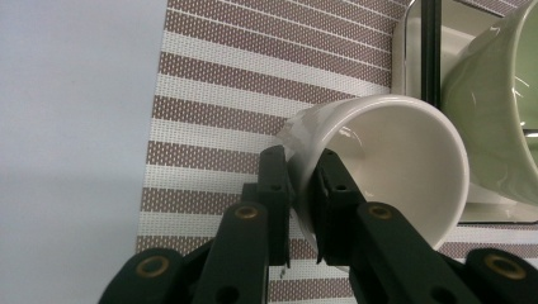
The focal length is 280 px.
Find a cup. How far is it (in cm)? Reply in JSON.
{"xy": [490, 85], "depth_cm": 13.3}
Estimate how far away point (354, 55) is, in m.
0.177
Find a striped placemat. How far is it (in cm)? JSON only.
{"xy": [264, 58], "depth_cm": 15.6}
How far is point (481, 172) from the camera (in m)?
0.157
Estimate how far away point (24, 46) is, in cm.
12.0
